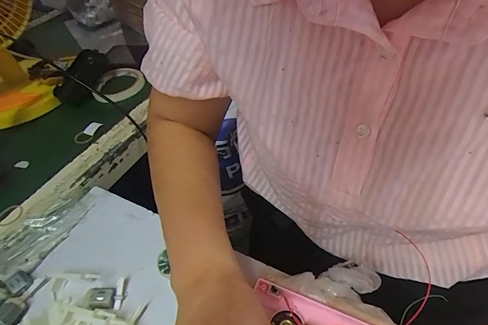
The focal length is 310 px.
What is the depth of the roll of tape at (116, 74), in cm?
59.0
